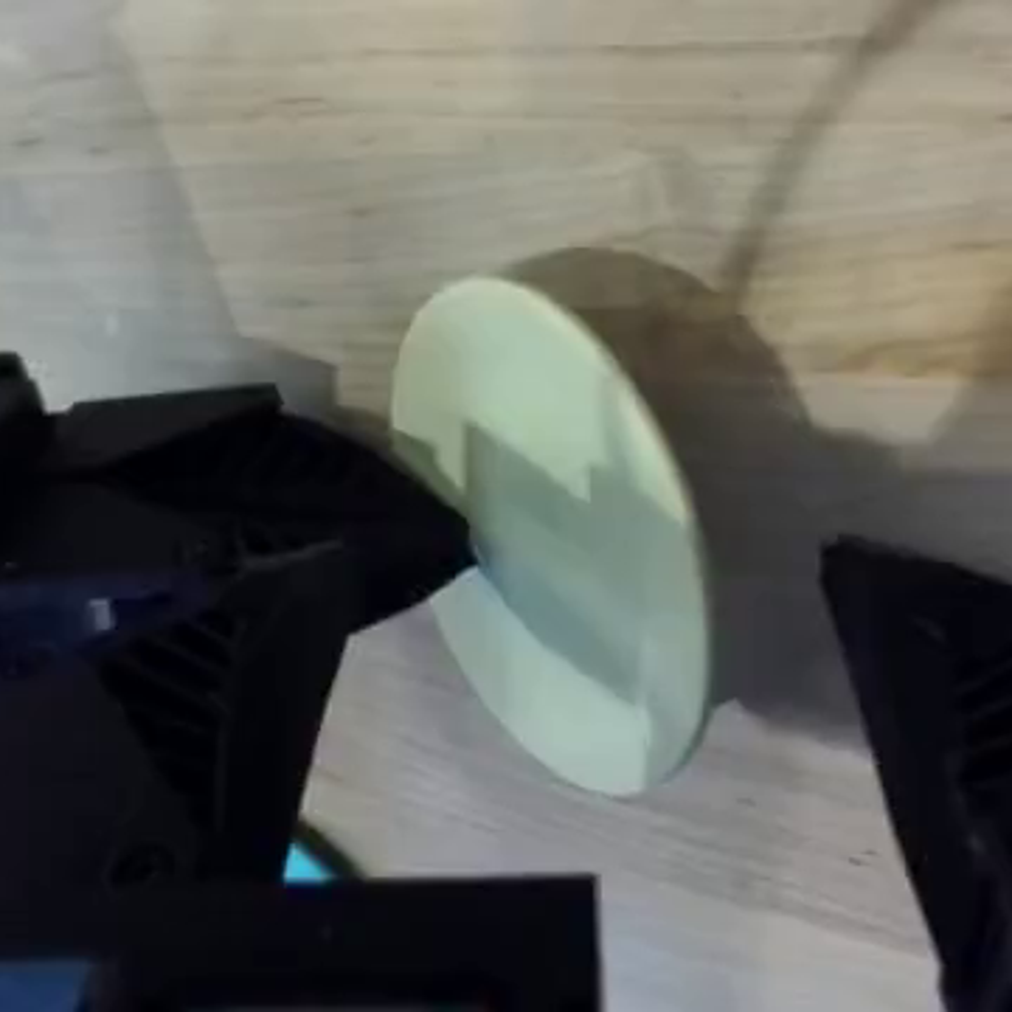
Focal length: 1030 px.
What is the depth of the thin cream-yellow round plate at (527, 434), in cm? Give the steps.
True size ~ 11.5 cm
Opposite edges: (499, 278), (618, 793)
Apparent size = sqrt((618 - 499)**2 + (793 - 278)**2) = 529 px
Depth = focal length * true size / apparent size = 1030 * 11.5 / 529 = 22.4 cm
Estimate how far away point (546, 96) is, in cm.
22.0
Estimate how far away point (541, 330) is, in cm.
20.4
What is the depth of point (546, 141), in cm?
22.3
